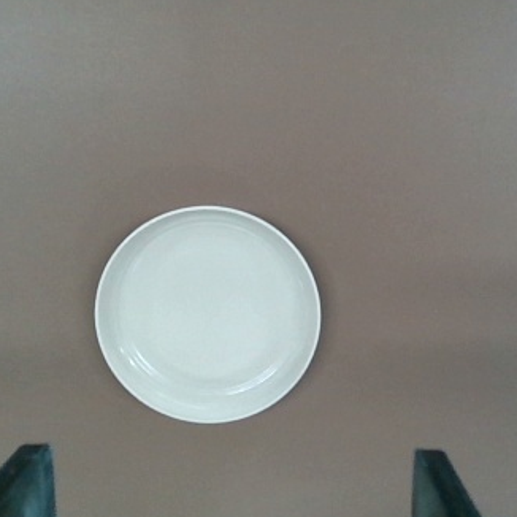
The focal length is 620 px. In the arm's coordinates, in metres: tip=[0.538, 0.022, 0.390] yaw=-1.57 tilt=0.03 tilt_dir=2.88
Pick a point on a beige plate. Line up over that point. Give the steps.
Beige plate: at (210, 316)
Going straight down, the gripper lands at: (266, 244)
Error right in the image ≈ -0.053 m
Error up in the image ≈ -0.067 m
Image right, in the arm's axes = (cos(yaw), sin(yaw)) = (cos(-1.57), sin(-1.57)) = (0.001, -1.000)
Image up, in the arm's axes = (-sin(yaw), cos(yaw)) = (1.000, 0.001)
Move = error right × image right + error up × image up = -0.053 × (0.001, -1.000) + (-0.067) × (1.000, 0.001) = (-0.067, 0.053) m
Target = tip + move = (0.538, 0.022) + (-0.067, 0.053) = (0.471, 0.075) m
Length of the move = √((-0.067)² + 0.053²) = 0.085 m
Lined up to begin with (within 0.02 m)? 0.085 ≥ 0.02, so no
